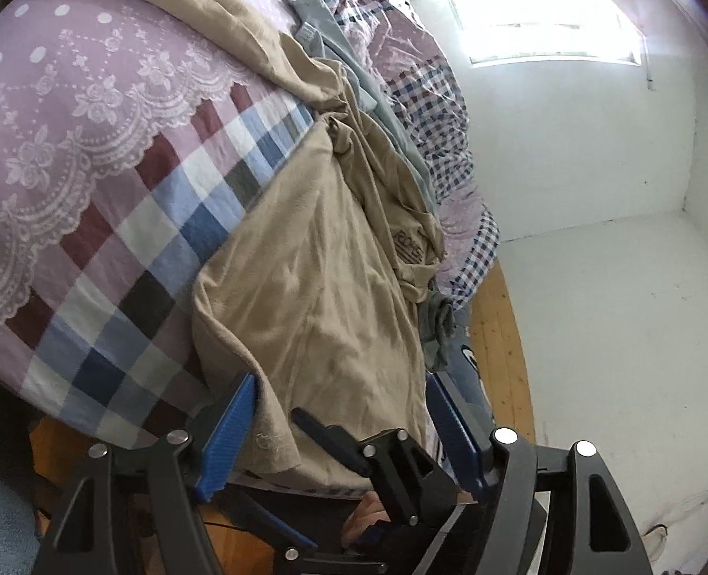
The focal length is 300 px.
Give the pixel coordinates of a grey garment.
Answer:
(385, 123)

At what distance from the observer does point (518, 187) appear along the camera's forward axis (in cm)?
152.6

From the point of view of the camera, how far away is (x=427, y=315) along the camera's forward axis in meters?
0.710

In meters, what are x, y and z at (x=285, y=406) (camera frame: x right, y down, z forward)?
(-0.052, 0.090, 0.210)

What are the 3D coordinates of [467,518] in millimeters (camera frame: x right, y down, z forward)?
(72, 139, 131)

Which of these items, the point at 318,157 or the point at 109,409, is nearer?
the point at 109,409

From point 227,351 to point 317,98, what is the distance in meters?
0.282

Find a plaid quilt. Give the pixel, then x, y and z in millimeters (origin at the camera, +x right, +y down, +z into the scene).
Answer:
(438, 110), at (296, -608, 862)

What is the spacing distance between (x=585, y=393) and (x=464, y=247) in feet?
3.167

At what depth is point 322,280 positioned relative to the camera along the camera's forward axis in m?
0.228

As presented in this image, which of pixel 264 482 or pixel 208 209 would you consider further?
pixel 264 482

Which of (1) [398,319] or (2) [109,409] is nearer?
(2) [109,409]

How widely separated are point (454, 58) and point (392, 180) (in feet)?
3.636

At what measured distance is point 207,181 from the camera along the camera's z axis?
14.4 cm

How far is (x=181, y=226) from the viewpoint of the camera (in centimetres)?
12.9

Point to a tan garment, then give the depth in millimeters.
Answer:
[326, 273], 243 millimeters

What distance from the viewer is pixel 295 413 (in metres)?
0.150

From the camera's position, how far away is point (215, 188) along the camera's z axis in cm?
15.0

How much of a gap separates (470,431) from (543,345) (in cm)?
158.4

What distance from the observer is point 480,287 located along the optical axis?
5.300 ft

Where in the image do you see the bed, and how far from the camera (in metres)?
(105, 235), 0.097 metres
